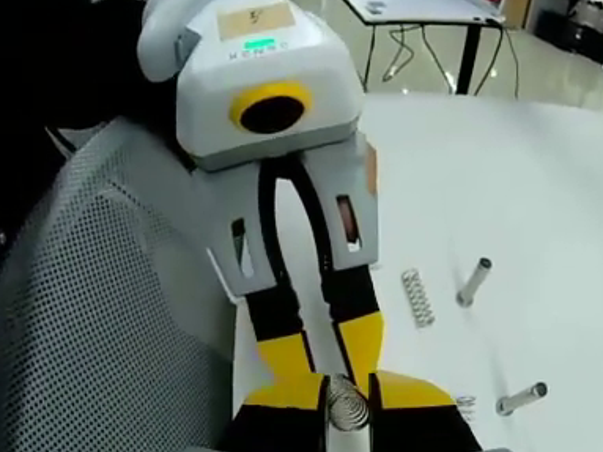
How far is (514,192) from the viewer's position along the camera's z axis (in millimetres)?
358

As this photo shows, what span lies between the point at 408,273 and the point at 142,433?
0.845 feet

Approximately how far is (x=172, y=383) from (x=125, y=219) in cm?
13.1

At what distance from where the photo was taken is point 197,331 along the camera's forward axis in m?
0.272

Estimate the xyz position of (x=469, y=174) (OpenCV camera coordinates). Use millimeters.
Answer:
(214, -68, 386)

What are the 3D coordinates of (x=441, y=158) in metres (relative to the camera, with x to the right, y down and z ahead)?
(0.184, -0.091, 0.410)

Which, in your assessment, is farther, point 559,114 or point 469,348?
point 559,114

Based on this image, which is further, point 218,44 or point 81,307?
point 81,307

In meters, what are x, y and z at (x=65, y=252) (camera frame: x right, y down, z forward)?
(-0.159, 0.017, 0.182)

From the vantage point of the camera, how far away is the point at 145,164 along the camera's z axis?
255 millimetres

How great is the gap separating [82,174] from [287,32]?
188 mm

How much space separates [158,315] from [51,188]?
12.7 centimetres

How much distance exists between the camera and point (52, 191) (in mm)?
179

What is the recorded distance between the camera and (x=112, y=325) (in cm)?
20.1

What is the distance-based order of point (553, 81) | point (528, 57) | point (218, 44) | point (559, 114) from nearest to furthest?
point (218, 44)
point (559, 114)
point (553, 81)
point (528, 57)

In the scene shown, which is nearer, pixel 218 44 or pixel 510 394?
pixel 218 44

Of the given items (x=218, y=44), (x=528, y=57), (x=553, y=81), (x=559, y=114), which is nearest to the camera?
(x=218, y=44)

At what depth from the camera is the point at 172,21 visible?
9.5cm

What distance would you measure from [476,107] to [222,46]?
541 mm

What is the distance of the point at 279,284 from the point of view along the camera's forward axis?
149 millimetres

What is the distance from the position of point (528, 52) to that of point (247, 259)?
4340mm

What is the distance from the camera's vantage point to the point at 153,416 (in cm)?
19.7

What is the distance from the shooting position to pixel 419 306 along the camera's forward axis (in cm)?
27.0
